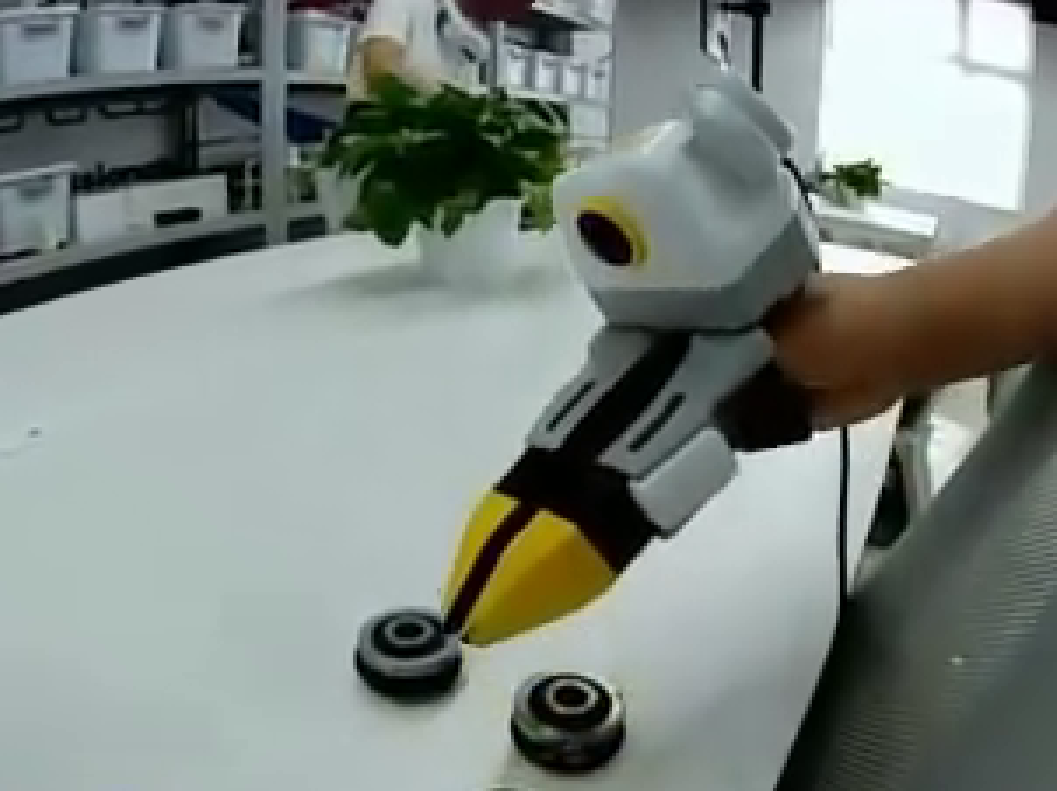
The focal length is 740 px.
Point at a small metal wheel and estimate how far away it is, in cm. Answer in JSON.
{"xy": [565, 722], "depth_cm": 25.9}
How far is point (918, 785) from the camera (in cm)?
20.8
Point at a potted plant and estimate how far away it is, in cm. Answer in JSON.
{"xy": [456, 169], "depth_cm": 89.4}
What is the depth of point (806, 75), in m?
4.59
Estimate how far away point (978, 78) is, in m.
3.96
